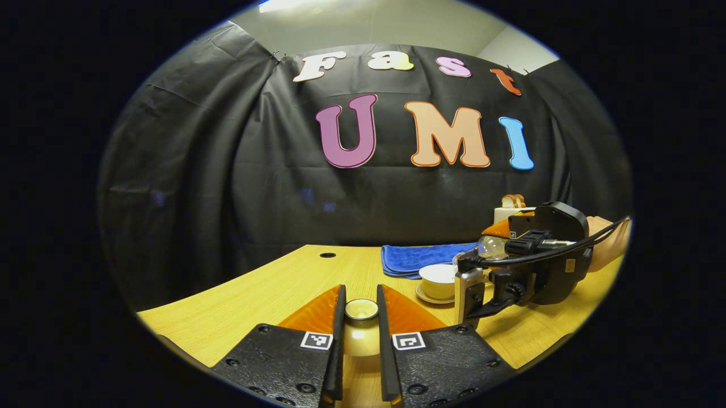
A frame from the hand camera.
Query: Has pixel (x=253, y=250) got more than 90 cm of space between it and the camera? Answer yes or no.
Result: no
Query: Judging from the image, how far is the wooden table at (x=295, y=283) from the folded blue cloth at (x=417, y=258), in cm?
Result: Roughly 30.6 cm in a straight line.
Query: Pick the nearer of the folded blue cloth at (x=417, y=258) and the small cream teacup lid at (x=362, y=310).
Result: The closer one is the small cream teacup lid.
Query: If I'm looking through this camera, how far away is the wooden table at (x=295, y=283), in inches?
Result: It's about 12.9 in away.
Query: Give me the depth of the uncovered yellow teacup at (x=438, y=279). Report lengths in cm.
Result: Estimated at 24.8 cm.
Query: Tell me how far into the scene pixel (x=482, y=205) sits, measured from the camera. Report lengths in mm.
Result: Somewhere near 637 mm.
